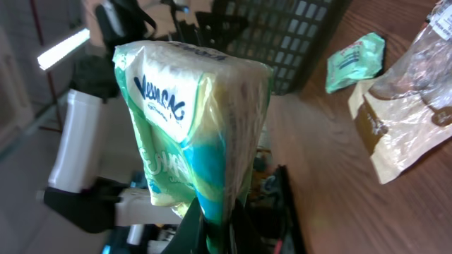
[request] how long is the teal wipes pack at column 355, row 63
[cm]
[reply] 10.9 cm.
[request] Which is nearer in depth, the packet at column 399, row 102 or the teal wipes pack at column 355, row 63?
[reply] The packet.
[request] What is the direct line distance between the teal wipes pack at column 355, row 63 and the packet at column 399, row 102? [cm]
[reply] 11.4 cm.
